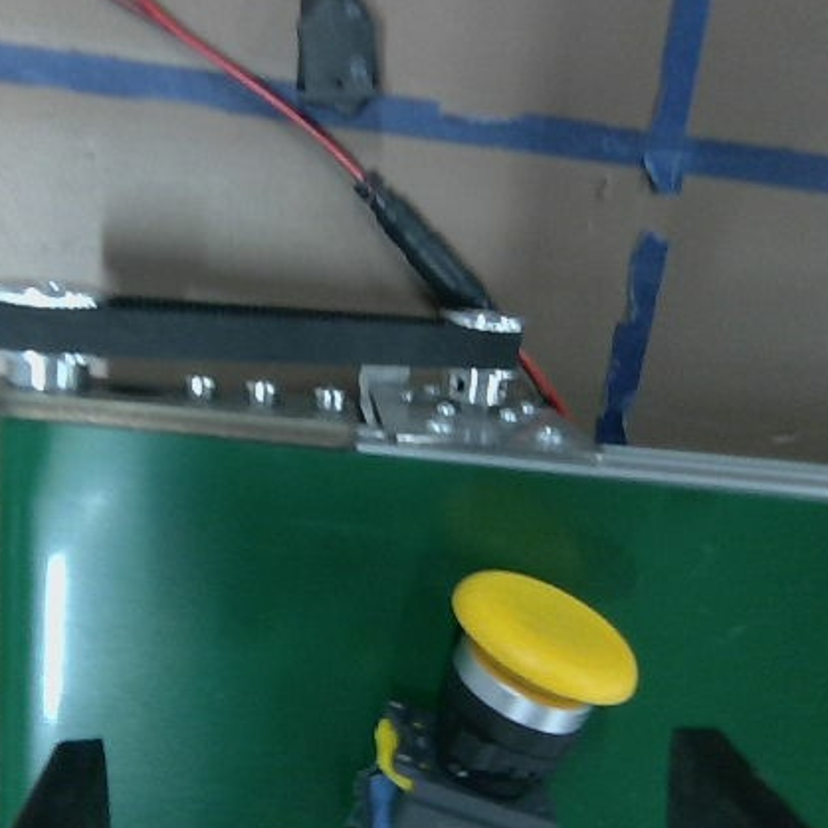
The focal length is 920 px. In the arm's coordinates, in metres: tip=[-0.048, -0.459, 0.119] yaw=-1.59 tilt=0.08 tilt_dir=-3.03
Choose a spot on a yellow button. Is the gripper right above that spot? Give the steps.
Yellow button: at (547, 640)
Going straight down, the gripper lands at: (362, 637)
Offset right in the image ≈ 0.037 m
Offset up in the image ≈ 0.006 m
Image right, in the arm's axes = (cos(yaw), sin(yaw)) = (cos(-1.59), sin(-1.59)) = (-0.019, -1.000)
Image up, in the arm's axes = (-sin(yaw), cos(yaw)) = (1.000, -0.019)
Move = offset right × image right + offset up × image up = 0.037 × (-0.019, -1.000) + 0.006 × (1.000, -0.019) = (0.005, -0.037) m
Target = tip + move = (-0.048, -0.459) + (0.005, -0.037) = (-0.043, -0.496) m
Distance to move = √(0.005² + (-0.037)²) = 0.037 m
Lined up (within 0.02 m)? 0.037 ≥ 0.02, so no
